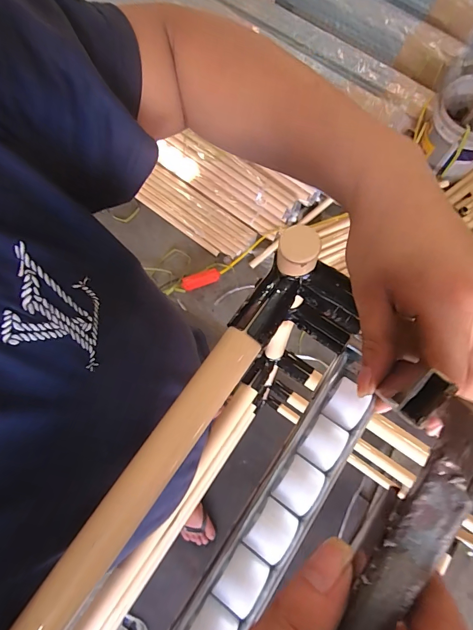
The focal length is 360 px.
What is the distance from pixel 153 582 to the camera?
4.101 feet

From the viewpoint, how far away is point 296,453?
27.4cm

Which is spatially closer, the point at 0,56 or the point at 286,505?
the point at 0,56

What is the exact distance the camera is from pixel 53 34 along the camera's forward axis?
22.9 centimetres

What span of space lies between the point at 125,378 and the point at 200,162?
5.349 ft

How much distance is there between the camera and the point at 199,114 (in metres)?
0.319

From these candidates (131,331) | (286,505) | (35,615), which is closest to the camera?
(35,615)

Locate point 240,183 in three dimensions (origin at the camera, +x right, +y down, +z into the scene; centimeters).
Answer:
(2.0, -59.8, 164.3)

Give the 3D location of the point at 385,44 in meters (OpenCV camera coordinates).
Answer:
(0.780, -1.411, 1.893)

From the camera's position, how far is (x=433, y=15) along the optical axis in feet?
6.328

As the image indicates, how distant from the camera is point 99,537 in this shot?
0.705 feet

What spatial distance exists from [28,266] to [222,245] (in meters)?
1.444

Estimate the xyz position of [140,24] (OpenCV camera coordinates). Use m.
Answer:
(-0.077, -0.232, 0.289)

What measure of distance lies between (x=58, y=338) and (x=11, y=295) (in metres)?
0.038

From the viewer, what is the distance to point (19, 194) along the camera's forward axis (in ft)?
0.729

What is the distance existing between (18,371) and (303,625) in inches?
7.40

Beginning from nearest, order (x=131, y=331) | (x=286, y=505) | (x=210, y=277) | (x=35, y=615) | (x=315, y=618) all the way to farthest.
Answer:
1. (x=315, y=618)
2. (x=35, y=615)
3. (x=286, y=505)
4. (x=131, y=331)
5. (x=210, y=277)

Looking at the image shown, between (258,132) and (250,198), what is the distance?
1.402 m

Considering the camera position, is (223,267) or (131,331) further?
(223,267)

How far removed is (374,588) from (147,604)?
1.430 metres

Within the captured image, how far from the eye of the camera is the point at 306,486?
0.251m

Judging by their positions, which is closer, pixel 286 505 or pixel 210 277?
pixel 286 505

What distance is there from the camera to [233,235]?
1.645 m
